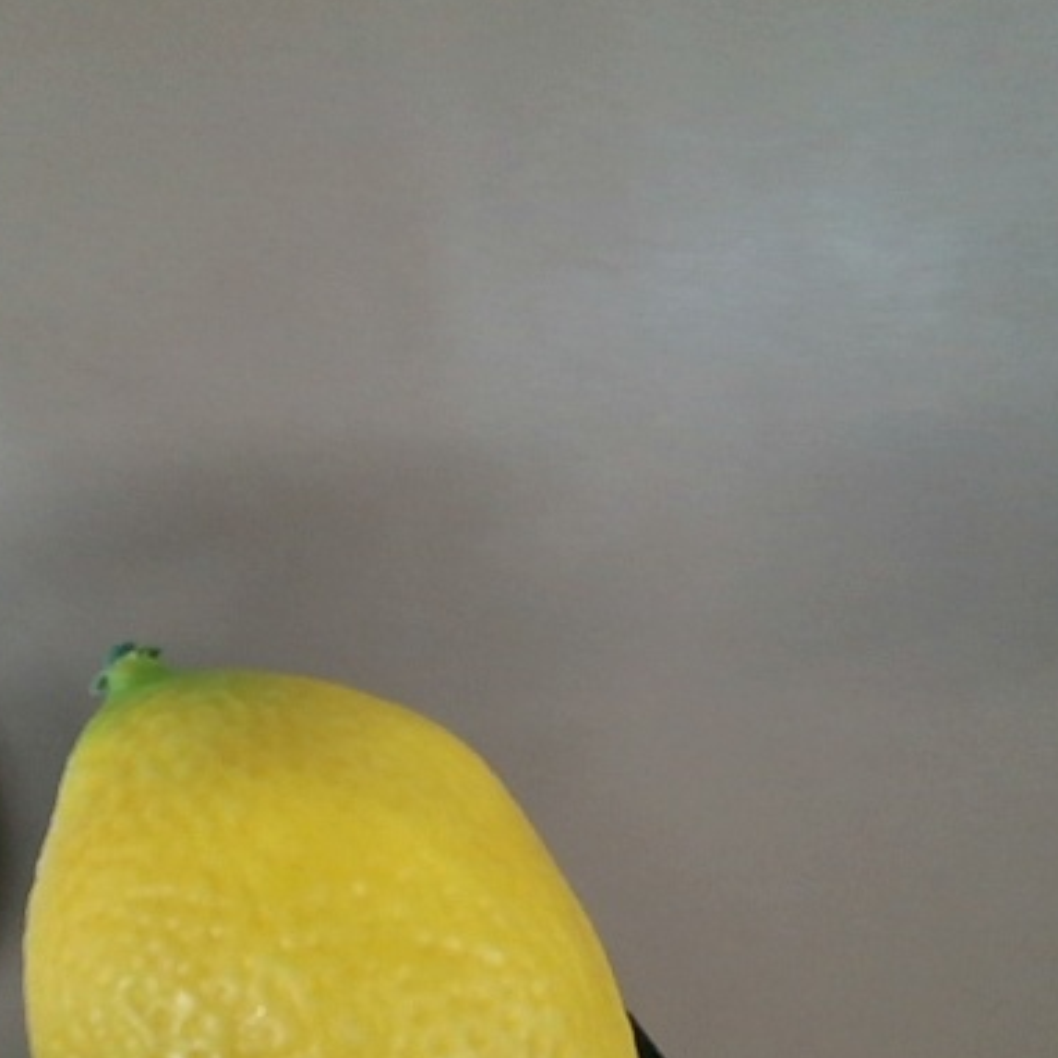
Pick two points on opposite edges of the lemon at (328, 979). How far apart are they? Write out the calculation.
True size ≈ 6.2 cm
Opposite edges: (26, 979), (613, 979)
Apparent size = 613 − 26 = 587 px
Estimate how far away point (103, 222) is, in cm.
32.1
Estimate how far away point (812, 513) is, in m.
0.34
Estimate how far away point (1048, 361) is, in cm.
32.6
